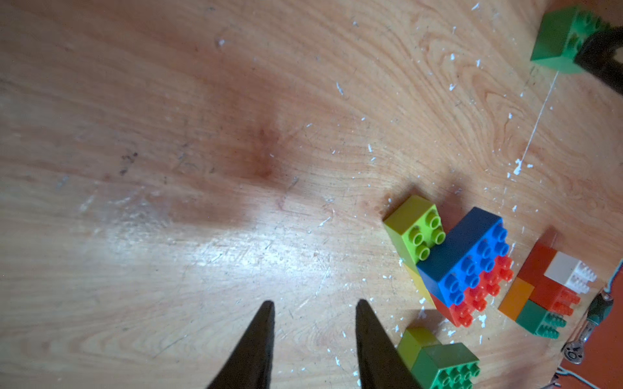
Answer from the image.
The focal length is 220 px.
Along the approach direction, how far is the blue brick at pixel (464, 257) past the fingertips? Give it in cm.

approx. 4.9 cm

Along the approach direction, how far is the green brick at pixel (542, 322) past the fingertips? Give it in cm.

approx. 9.6 cm

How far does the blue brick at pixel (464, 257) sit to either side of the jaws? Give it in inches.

3.9 in to the right

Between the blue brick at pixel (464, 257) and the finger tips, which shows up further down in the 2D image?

the finger tips

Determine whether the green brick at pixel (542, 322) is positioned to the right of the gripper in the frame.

yes

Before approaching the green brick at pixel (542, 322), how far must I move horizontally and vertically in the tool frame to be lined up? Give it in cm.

26.2 cm to the right and 15.4 cm down

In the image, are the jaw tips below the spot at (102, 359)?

no

